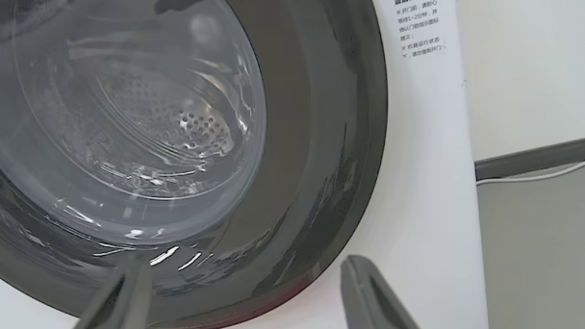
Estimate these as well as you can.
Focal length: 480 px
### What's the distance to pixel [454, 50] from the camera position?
422 mm

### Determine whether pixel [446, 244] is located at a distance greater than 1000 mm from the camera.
no

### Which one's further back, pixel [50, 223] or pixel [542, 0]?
pixel [542, 0]

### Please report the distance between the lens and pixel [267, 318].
552 mm

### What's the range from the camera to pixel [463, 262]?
518 mm

